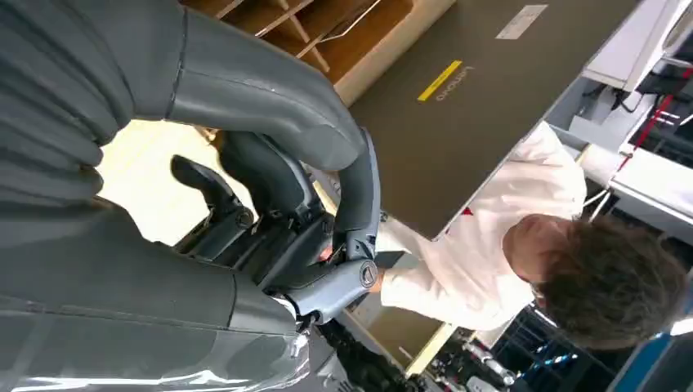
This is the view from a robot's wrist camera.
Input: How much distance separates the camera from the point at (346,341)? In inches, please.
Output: 80.9
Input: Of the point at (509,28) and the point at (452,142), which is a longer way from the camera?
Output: point at (509,28)
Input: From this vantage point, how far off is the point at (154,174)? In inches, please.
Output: 14.4
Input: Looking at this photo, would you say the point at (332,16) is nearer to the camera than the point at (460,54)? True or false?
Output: True.
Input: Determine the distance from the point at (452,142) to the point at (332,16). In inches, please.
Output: 6.7
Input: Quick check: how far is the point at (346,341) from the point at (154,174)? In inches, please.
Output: 75.0
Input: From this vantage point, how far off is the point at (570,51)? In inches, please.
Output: 14.0
